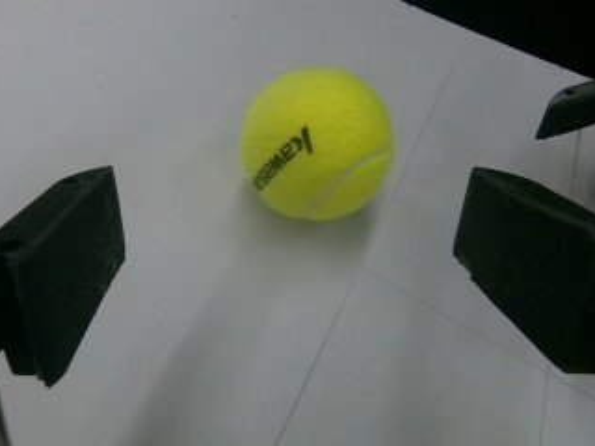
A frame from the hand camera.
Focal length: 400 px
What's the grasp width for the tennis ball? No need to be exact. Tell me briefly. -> The tennis ball is approximately 6 cm in width.
